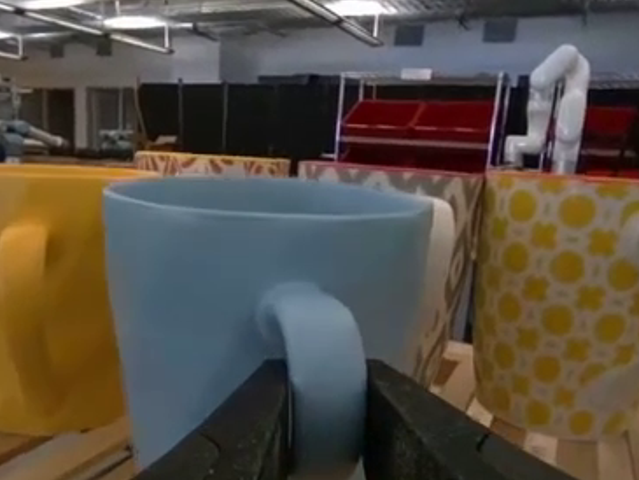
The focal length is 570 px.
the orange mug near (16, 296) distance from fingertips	11 cm
